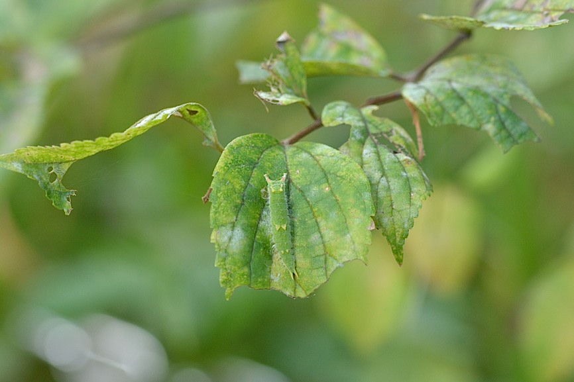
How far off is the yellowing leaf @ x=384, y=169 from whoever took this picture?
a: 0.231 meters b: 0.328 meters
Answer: a: 0.231 meters
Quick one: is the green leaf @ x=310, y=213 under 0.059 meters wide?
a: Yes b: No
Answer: a: Yes
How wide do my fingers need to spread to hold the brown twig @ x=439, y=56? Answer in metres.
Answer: 0.002 meters
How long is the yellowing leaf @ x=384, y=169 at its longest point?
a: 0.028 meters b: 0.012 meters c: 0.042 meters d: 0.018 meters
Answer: c: 0.042 meters
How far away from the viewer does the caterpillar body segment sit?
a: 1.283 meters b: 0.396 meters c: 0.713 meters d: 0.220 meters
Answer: d: 0.220 meters
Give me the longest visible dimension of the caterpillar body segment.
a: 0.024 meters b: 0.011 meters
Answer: a: 0.024 meters
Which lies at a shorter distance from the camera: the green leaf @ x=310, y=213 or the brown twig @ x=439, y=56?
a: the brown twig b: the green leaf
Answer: b: the green leaf
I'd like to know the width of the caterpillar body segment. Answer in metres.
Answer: 0.004 meters
